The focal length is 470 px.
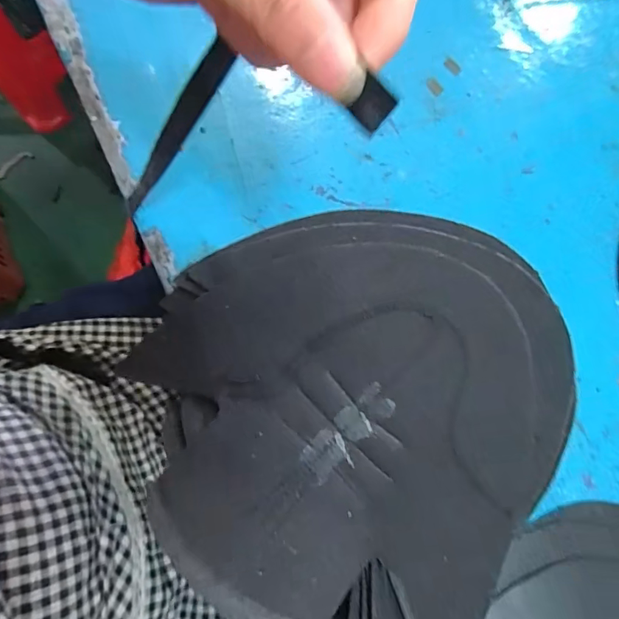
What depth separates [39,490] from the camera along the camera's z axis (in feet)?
0.914

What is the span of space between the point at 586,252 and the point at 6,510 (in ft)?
1.253

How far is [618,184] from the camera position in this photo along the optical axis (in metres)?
0.318

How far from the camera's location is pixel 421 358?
223 mm

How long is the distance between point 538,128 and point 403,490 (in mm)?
264

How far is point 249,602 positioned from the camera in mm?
169

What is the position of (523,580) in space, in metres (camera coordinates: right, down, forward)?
(0.116, 0.148, 0.252)

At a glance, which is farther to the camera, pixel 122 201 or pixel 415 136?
pixel 122 201

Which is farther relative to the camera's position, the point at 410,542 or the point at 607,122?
the point at 607,122

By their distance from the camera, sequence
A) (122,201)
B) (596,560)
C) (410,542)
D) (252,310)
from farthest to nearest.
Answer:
1. (122,201)
2. (596,560)
3. (252,310)
4. (410,542)

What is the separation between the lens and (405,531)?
0.658 ft

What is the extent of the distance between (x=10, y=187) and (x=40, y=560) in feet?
3.781

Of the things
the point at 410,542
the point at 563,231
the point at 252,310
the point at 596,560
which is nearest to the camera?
the point at 410,542

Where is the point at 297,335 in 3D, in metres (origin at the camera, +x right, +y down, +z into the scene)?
(-0.006, 0.013, 0.220)

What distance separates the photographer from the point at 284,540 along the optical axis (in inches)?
7.19

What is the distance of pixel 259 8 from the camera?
0.122m

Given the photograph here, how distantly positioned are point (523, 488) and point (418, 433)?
5.4 cm

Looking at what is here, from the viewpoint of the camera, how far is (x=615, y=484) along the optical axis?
0.896 feet

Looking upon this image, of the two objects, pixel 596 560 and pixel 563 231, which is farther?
pixel 563 231

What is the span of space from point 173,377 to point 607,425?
252 mm

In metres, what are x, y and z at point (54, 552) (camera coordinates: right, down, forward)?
(-0.148, 0.142, 0.265)

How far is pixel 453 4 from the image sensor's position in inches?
14.25

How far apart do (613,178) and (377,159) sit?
156 millimetres
